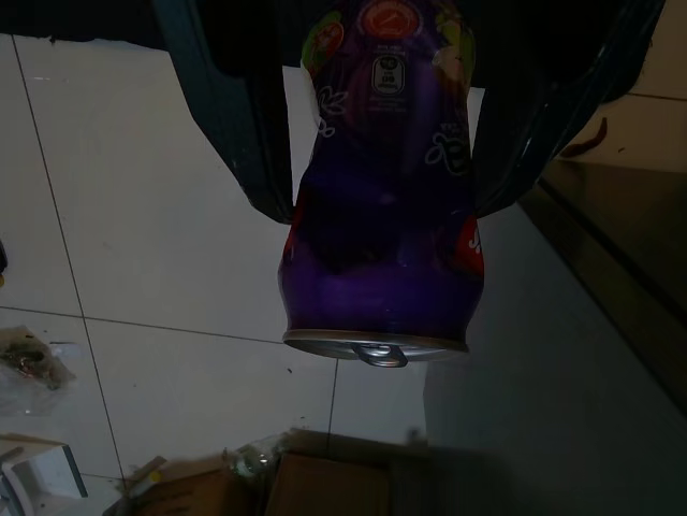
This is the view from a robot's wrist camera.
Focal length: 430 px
The distance from the camera to the surface at x=209, y=414 is 890 millimeters.
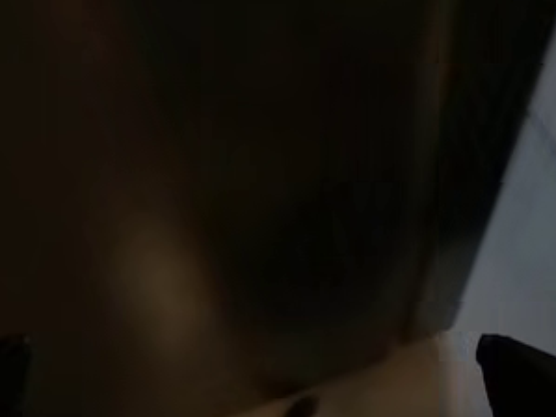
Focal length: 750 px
The distance from the camera to the surface at x=516, y=267 is 631 millimeters.
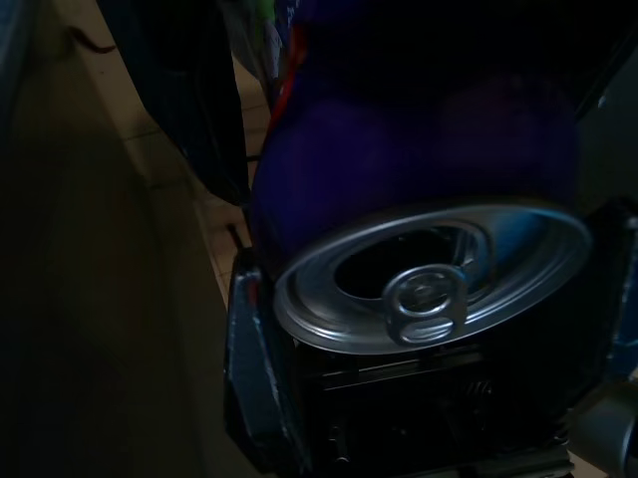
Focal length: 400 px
The distance from the camera to the surface at x=195, y=128 is 73 millimeters.
